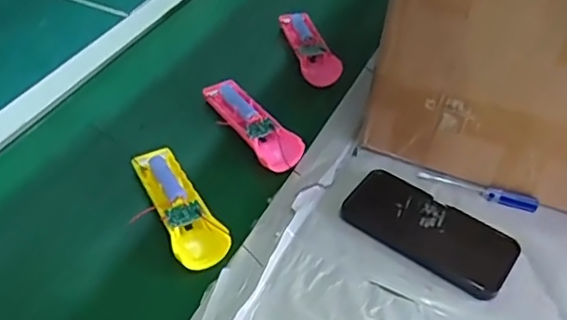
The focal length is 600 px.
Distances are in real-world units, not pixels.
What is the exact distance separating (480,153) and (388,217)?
0.111m

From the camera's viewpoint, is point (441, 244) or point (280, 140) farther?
point (280, 140)

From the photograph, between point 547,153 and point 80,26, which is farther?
point 80,26

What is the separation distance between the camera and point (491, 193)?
613mm

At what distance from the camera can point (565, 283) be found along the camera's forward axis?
55.2cm

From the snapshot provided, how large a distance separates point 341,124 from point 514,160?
0.180m

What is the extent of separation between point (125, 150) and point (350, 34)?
1.903ft

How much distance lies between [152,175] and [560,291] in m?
0.404

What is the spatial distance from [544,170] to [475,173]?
69mm

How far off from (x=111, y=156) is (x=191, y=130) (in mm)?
98

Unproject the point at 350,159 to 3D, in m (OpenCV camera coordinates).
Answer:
(0.073, -0.001, 0.646)

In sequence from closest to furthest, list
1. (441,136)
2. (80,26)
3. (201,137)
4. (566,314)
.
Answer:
(566,314) < (441,136) < (201,137) < (80,26)

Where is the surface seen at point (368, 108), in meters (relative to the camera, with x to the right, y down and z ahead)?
(0.090, -0.055, 0.632)

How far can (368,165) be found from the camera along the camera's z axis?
2.087 feet

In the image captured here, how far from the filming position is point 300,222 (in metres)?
0.580

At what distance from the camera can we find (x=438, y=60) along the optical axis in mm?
531

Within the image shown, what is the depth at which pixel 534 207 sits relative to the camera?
600mm

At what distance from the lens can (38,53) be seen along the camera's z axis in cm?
77.2

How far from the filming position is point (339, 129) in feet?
2.134

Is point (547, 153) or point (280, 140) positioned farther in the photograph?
point (280, 140)

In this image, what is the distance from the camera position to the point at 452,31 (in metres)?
0.505

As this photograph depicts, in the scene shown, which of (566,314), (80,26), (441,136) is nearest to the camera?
(566,314)

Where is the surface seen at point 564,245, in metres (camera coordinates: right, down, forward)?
(0.273, 0.083, 0.580)
